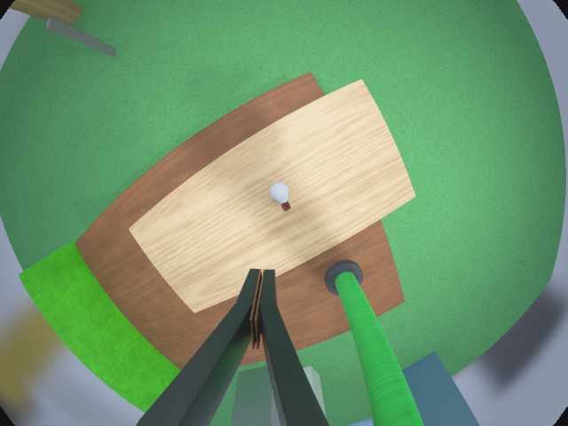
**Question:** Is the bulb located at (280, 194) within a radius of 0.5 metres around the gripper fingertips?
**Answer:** yes

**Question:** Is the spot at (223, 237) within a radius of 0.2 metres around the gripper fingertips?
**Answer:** no

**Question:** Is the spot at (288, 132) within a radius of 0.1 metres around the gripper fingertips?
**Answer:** no

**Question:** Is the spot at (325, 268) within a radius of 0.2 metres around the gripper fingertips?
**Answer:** no

